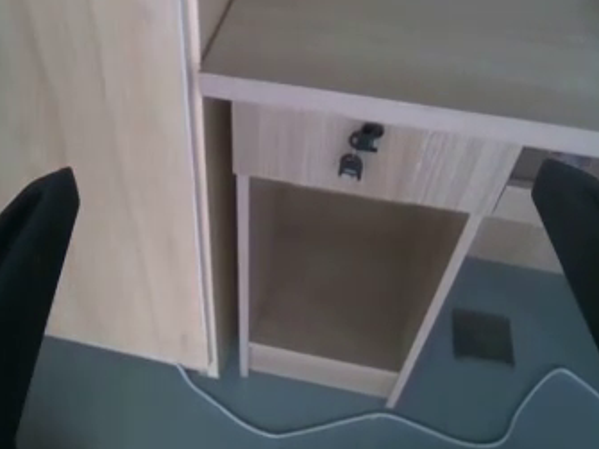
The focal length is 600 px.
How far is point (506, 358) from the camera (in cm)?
110.0
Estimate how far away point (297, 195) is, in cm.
115.7
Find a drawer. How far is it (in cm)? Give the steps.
Location: (440, 170)
Opposite edges: (235, 137), (505, 181)
Apparent size = sqrt((505 - 235)^2 + (181 - 137)^2) = 274 px
Physical size ≈ 27.2 cm
Depth = focal length * physical size / apparent size = 600 * 27.2 / 274 = 59.6 cm
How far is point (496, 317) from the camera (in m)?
1.151
